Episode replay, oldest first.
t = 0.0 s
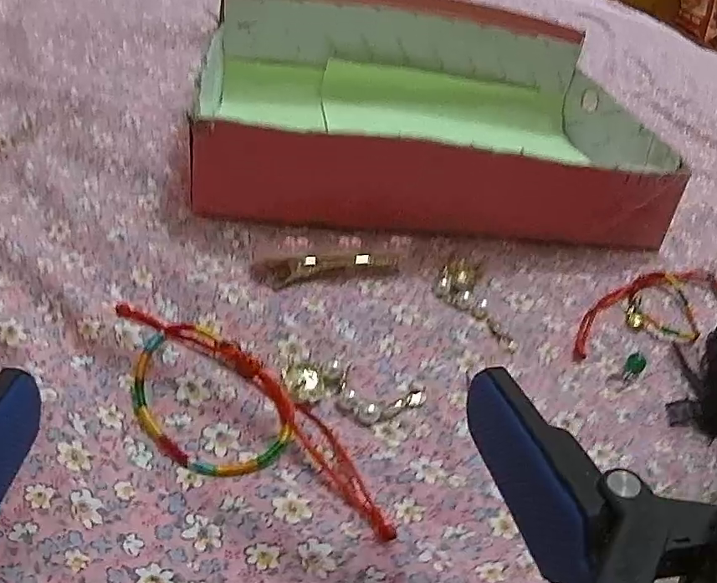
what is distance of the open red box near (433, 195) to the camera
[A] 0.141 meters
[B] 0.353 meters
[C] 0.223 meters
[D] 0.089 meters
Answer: C
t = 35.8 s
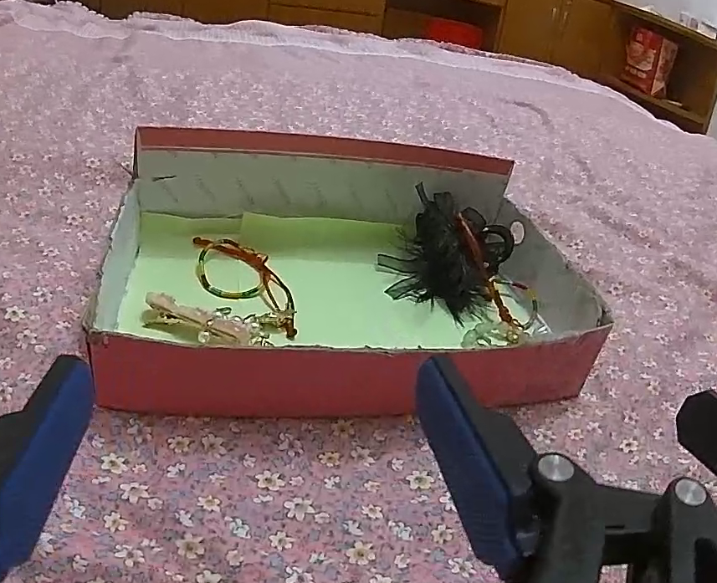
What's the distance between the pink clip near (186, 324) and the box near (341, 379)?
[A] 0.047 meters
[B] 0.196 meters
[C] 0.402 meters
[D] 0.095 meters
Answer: D
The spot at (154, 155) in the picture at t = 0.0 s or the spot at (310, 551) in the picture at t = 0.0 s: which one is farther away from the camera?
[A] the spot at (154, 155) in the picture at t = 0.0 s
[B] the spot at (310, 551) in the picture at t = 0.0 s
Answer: A
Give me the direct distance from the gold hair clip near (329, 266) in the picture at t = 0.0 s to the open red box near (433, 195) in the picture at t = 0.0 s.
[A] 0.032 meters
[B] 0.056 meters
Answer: B
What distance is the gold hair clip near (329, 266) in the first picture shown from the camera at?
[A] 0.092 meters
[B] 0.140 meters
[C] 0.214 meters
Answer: C
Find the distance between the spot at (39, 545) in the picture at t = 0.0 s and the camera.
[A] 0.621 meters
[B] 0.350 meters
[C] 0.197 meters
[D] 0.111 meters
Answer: D
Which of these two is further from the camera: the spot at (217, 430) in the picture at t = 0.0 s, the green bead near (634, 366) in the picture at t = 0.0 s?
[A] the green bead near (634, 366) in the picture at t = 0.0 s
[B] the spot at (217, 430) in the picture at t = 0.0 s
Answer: A
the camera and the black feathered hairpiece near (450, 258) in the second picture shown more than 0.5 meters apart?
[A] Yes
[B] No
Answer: B
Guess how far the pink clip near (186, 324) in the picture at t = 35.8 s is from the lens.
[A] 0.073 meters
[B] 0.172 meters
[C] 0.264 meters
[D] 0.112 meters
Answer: C
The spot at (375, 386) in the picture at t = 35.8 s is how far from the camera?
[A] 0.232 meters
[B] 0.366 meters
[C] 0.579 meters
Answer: A
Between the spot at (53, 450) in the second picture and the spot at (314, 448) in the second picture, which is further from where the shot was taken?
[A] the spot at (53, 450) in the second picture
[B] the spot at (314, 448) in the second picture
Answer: B
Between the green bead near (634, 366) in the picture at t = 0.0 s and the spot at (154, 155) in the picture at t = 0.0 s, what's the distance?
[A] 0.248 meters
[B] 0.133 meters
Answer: A
